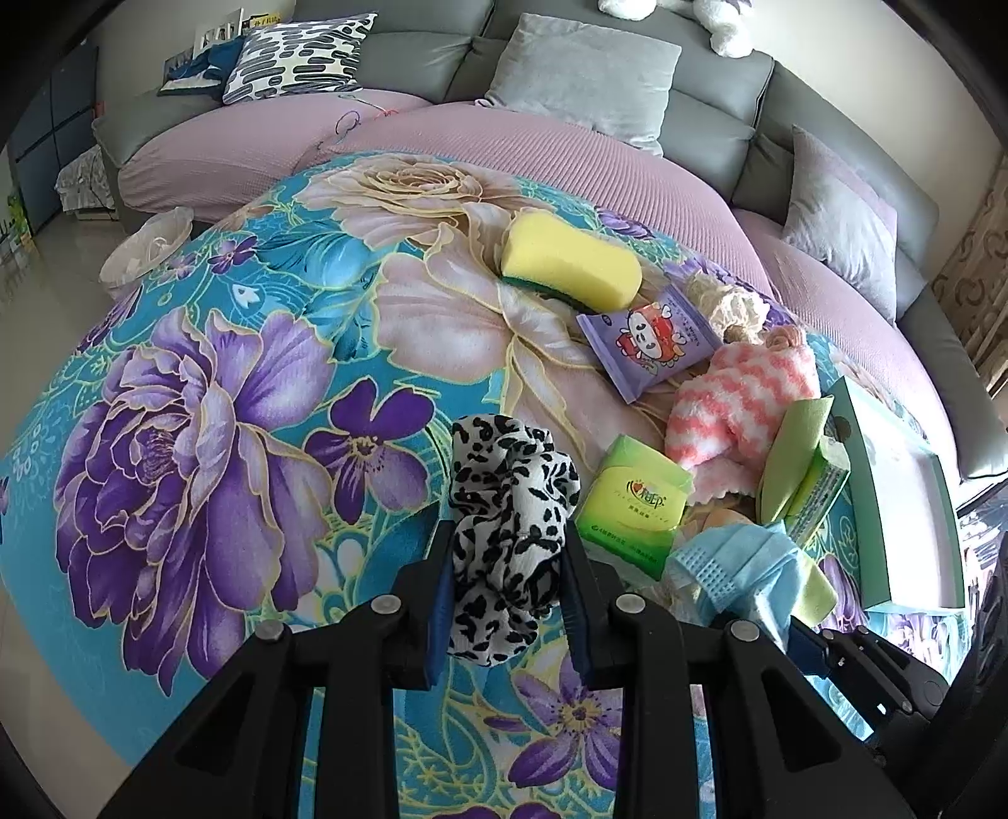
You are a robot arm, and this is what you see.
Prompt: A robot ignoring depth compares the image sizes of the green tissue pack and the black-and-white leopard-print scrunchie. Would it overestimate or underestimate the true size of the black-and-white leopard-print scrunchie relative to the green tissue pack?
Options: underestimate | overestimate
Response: overestimate

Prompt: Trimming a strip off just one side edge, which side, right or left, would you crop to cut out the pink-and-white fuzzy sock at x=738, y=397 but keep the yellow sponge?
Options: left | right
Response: right

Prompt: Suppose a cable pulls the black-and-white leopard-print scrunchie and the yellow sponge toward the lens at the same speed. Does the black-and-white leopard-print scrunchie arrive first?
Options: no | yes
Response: yes

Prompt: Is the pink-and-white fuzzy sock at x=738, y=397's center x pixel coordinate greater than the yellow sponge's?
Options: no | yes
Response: yes

